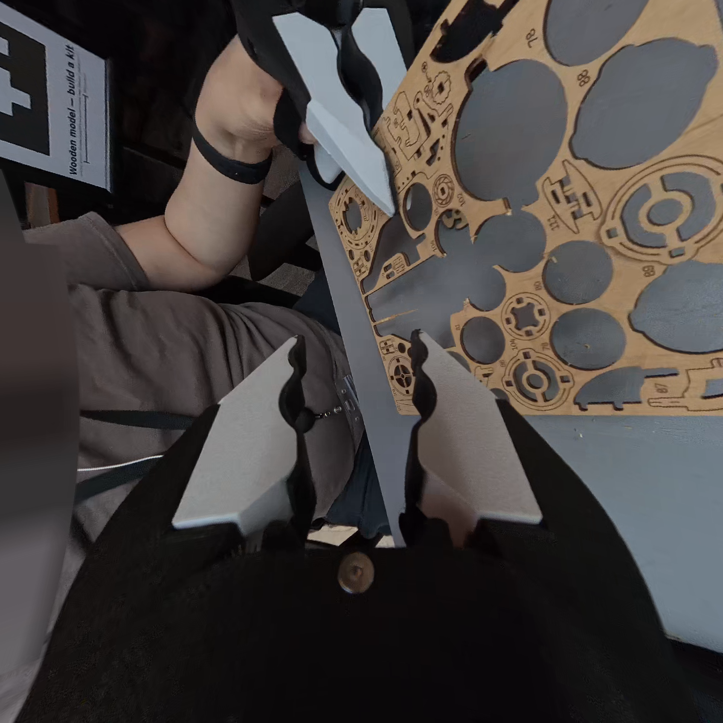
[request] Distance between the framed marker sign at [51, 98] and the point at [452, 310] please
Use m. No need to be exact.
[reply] 0.71 metres
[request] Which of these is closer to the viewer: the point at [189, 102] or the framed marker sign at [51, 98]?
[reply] The framed marker sign at [51, 98]
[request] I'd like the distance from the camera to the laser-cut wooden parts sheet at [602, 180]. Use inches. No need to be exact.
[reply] 4 inches
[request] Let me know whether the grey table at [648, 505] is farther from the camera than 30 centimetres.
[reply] No
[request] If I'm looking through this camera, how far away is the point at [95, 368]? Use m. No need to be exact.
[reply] 0.27 metres
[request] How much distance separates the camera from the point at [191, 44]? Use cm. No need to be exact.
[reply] 96 centimetres
